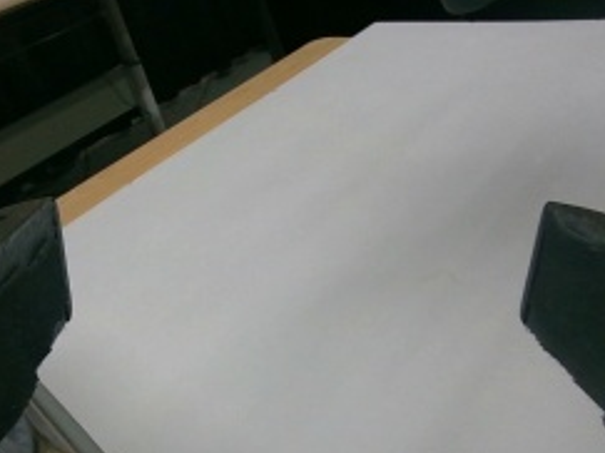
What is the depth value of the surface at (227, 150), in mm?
495 millimeters
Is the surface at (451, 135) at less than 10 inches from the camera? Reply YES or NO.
NO
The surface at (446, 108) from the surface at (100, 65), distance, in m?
1.693 meters
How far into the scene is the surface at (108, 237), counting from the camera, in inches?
16.2 inches
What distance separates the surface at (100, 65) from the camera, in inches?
73.7 inches
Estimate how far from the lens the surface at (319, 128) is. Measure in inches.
19.4 inches
